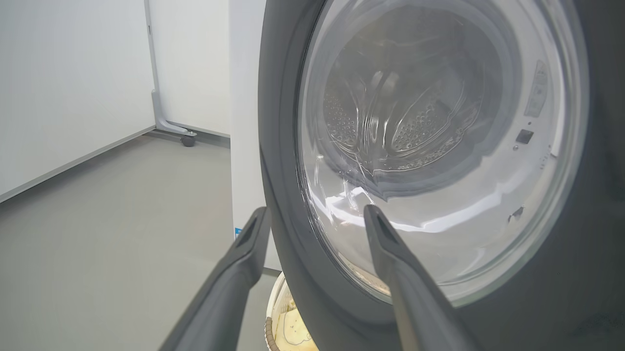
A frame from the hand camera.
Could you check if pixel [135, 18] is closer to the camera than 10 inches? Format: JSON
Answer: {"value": false}
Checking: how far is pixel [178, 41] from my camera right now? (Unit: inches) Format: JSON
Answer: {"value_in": 35.9}
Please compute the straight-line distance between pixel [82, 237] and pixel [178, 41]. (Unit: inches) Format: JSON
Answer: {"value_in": 29.4}
